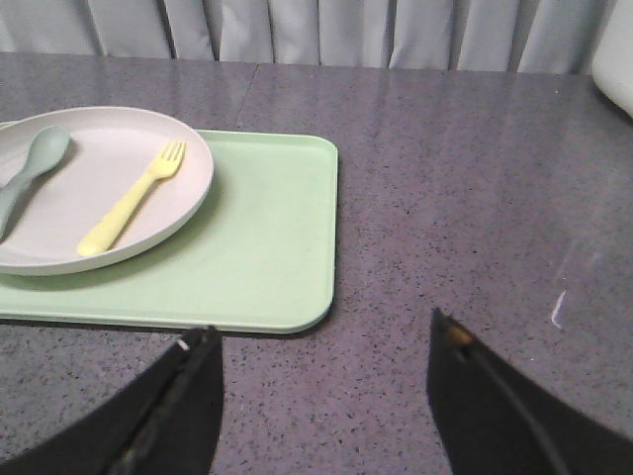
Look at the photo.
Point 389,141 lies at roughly 54.3 centimeters from the camera.
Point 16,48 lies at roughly 73.9 centimeters from the camera.
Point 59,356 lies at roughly 31.3 centimeters from the camera.
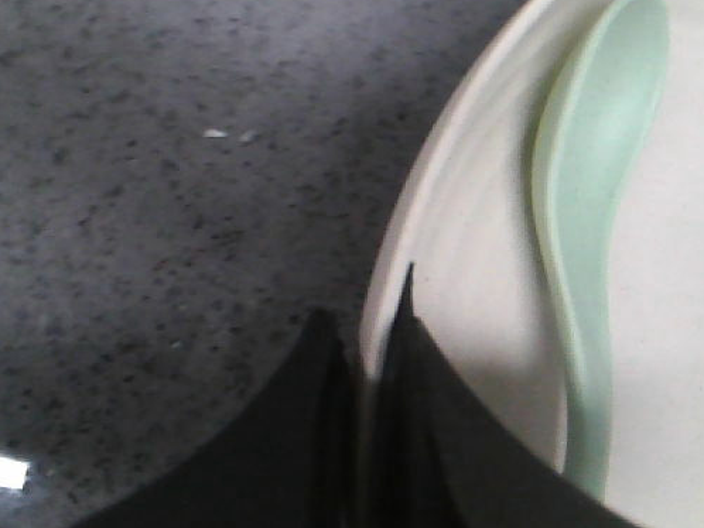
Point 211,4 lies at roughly 17.5 centimeters from the camera.
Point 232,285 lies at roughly 17.5 centimeters from the camera.
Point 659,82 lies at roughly 16.5 centimeters from the camera.
